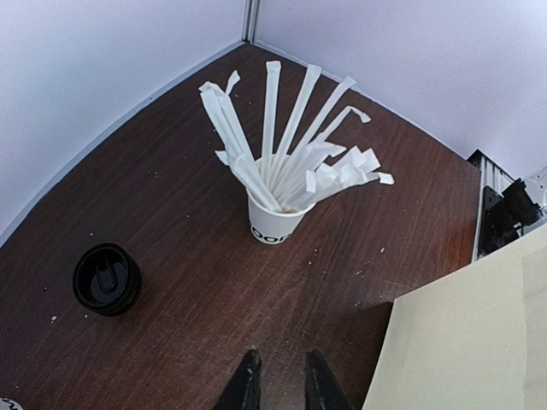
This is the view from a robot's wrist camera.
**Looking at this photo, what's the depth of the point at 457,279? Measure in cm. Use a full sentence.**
Seen from the camera, the point at 457,279 lies at a depth of 27.2 centimeters.

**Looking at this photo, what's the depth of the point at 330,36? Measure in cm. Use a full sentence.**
Seen from the camera, the point at 330,36 lies at a depth of 62.2 centimeters.

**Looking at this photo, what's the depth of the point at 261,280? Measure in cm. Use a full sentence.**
Seen from the camera, the point at 261,280 lies at a depth of 38.4 centimeters.

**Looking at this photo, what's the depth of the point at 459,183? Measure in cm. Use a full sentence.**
Seen from the camera, the point at 459,183 lies at a depth of 55.4 centimeters.

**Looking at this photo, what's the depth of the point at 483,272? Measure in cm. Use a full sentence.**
Seen from the camera, the point at 483,272 lies at a depth of 23.5 centimeters.

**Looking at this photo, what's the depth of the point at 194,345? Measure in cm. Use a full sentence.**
Seen from the camera, the point at 194,345 lies at a depth of 32.6 centimeters.

